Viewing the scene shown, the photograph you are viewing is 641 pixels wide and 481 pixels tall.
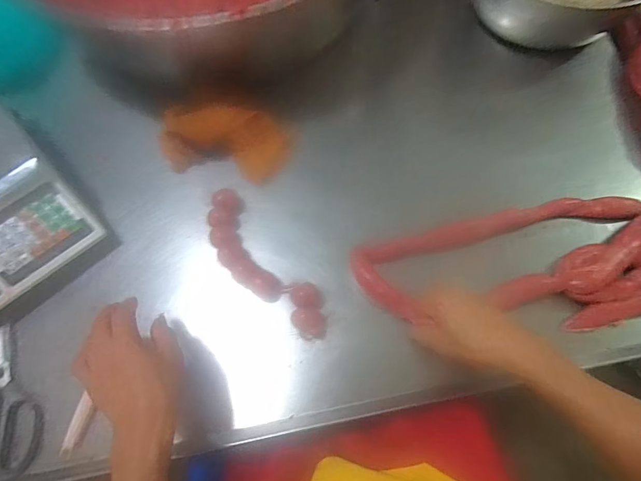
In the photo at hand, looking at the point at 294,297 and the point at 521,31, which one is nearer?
the point at 294,297

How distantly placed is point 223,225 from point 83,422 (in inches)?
11.68

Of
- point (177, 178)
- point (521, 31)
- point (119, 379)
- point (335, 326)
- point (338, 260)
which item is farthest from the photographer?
point (521, 31)

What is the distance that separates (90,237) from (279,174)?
0.928 ft

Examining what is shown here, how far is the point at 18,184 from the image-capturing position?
47.6 cm

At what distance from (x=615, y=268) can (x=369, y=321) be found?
1.069 feet

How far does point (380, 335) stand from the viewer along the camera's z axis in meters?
0.470

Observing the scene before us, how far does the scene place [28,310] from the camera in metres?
0.478

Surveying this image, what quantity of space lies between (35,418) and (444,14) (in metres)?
0.982

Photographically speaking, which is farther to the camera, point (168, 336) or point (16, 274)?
point (16, 274)

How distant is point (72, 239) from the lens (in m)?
0.500

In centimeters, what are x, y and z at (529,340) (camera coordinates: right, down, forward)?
(20.2, 9.7, 33.8)

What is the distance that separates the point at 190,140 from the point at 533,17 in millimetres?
606

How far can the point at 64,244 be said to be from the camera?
1.628ft

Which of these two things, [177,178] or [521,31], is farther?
[521,31]

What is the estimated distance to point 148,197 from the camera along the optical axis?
57.3 centimetres

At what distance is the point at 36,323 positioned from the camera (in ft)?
1.564

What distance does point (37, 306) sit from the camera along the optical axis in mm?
480

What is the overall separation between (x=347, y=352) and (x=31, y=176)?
474mm

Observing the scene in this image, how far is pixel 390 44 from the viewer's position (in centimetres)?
74.4

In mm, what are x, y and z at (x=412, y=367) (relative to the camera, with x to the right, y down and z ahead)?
(120, 166, 457)

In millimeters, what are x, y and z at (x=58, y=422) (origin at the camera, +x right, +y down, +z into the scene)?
(-316, 220, 432)

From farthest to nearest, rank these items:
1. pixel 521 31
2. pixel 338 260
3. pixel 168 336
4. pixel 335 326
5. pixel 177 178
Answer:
pixel 521 31 → pixel 177 178 → pixel 338 260 → pixel 335 326 → pixel 168 336
